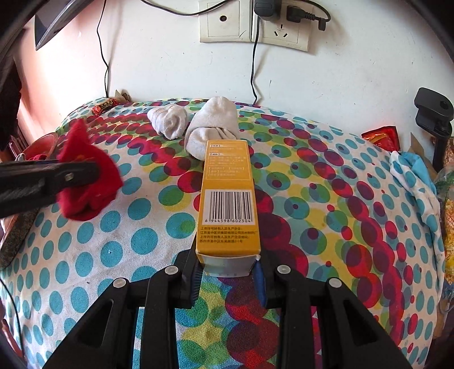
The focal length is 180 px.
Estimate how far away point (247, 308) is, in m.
0.096
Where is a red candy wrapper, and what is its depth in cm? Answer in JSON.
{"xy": [109, 103], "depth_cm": 30.6}
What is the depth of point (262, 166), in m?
0.178
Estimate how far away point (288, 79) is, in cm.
21.7
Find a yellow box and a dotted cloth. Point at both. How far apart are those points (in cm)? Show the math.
Yellow box: pixel (227, 246), depth ≈ 7.7 cm
Dotted cloth: pixel (334, 214), depth ≈ 13.9 cm
Offset in the image plane ≈ 10.1 cm
Depth offset = 13.9 − 7.7 = 6.2 cm
Total distance = √(offset in the image plane² + depth offset²) = √(10.1² + 6.2²) = 11.9 cm
